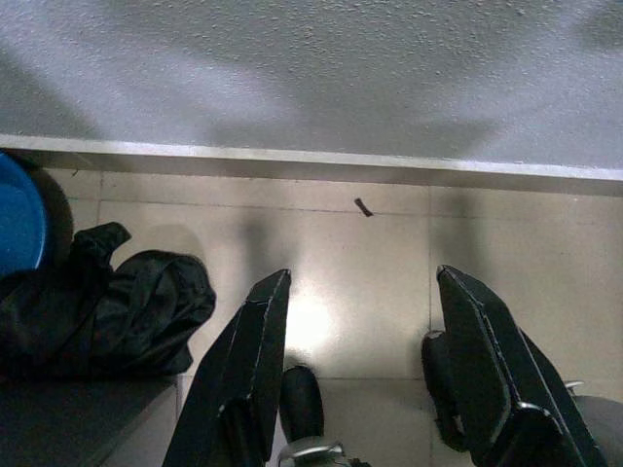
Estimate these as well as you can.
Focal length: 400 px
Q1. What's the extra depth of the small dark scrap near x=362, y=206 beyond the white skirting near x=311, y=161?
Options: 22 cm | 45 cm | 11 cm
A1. 11 cm

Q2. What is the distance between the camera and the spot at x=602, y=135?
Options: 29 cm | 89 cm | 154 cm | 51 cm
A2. 51 cm

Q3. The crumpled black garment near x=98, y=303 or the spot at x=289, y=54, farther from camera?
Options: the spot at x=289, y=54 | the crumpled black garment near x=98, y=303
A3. the crumpled black garment near x=98, y=303

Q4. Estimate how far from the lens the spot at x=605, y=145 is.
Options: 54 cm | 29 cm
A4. 54 cm

